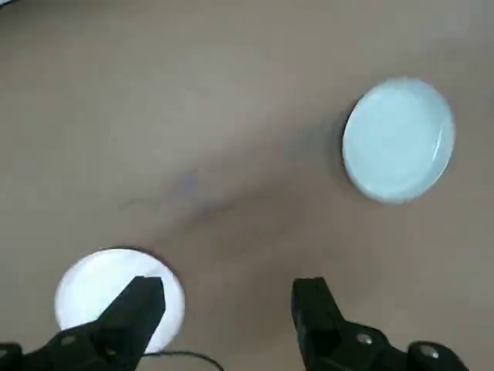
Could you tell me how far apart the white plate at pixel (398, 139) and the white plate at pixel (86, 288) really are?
~537 millimeters
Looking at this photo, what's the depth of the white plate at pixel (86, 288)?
~447 millimeters
